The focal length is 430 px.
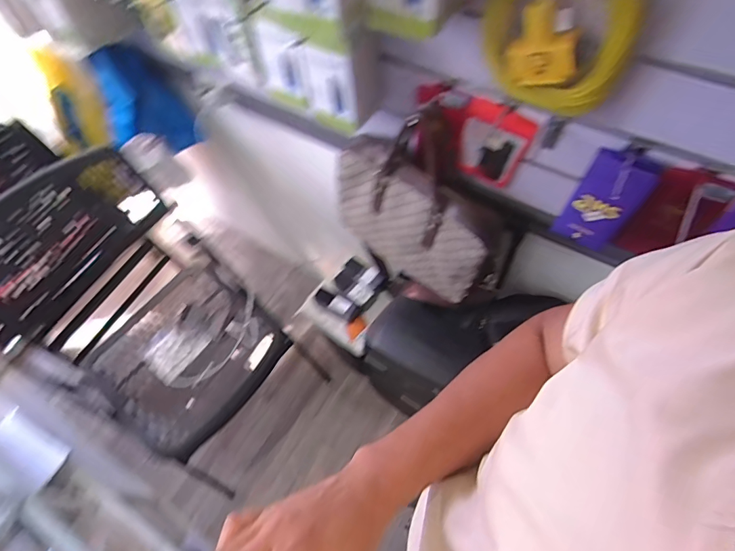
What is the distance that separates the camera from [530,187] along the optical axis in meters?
0.729

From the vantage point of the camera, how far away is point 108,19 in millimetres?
819

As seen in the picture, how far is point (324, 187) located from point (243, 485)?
0.957 m

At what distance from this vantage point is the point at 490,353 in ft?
1.391

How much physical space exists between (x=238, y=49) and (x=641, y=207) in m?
0.690

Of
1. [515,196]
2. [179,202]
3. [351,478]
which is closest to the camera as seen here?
[351,478]

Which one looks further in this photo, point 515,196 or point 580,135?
point 515,196

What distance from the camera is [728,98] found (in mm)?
484

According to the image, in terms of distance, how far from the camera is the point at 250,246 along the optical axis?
67.71 inches

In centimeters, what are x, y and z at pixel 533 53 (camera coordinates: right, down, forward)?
(19.7, -26.4, 51.5)

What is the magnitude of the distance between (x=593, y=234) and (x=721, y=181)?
0.171 m

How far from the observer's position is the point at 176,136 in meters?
1.169

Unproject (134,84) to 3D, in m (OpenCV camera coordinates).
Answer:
(-0.561, -0.459, 1.044)

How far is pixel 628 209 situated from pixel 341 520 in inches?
21.79

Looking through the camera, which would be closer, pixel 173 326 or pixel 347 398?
pixel 173 326

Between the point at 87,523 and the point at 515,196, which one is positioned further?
the point at 87,523

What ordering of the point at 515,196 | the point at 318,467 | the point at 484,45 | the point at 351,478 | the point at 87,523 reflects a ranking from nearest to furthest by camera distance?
the point at 351,478 → the point at 484,45 → the point at 515,196 → the point at 87,523 → the point at 318,467

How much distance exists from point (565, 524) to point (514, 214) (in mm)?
631

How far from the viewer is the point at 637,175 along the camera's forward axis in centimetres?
55.7

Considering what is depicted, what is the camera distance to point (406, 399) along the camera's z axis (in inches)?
49.38

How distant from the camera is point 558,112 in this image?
1.873 ft

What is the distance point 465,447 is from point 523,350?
10.7 centimetres

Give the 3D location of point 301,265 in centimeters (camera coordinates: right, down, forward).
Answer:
(-26.2, -3.9, 173.0)
